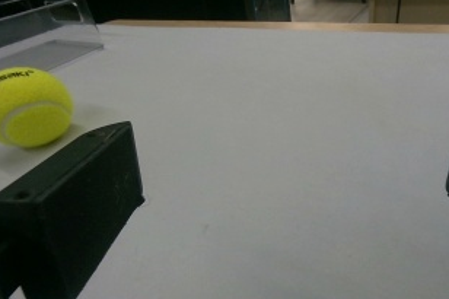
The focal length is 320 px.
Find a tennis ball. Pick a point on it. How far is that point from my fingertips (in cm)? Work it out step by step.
Where the fingertips would meet: pixel (295, 156), depth: about 11.2 cm
Tennis ball: pixel (22, 105), depth: about 24.0 cm
Forward = object depth - fingertip depth = 24.0 - 11.2 = 12.8 cm
Right of the fingertips: about -19.8 cm
Down from the fingertips: about -3.1 cm
Distance = sqrt(forward^2 + right^2 + down^2) = sqrt(12.8^2 + (-19.8)^2 + (-3.1)^2) = 23.8 cm
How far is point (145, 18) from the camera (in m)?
1.191
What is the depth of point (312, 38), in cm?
40.6
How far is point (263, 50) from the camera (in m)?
0.400
